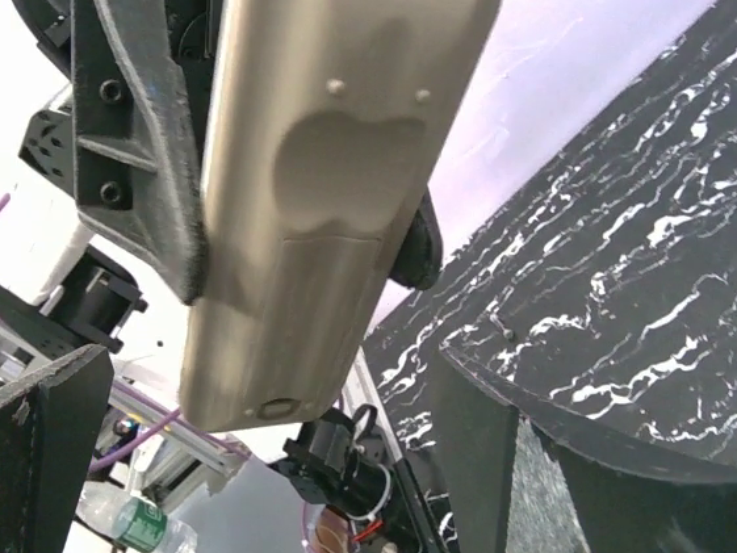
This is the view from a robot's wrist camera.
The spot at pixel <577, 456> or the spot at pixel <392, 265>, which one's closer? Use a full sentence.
Of the spot at pixel <392, 265> and the spot at pixel <577, 456>, the shallower in depth is the spot at pixel <577, 456>.
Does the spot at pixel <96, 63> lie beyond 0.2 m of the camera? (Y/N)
N
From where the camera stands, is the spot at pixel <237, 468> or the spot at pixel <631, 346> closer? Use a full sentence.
Comparing the spot at pixel <237, 468> and the spot at pixel <631, 346>, the smaller distance from the camera belongs to the spot at pixel <631, 346>.
